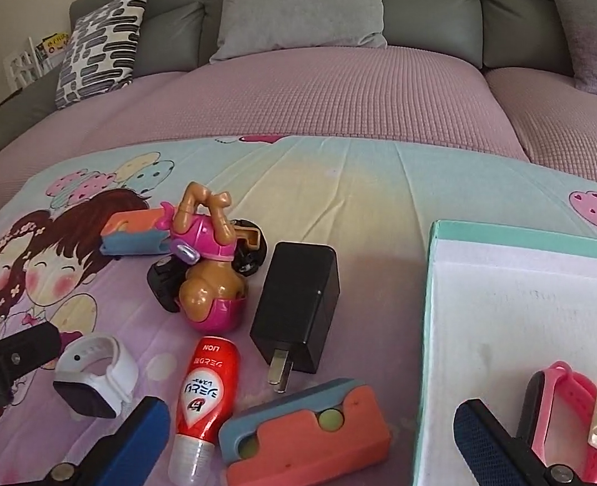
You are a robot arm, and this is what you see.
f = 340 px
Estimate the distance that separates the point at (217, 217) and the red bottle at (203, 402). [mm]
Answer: Straight line: 89 mm.
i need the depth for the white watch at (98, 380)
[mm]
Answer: 138 mm, roughly.
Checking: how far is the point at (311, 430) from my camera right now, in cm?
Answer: 12.1 cm, roughly.
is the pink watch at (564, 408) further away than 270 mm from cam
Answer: No.
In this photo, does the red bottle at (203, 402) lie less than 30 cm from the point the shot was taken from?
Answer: Yes.
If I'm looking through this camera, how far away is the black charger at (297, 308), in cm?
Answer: 14.4 cm, roughly.
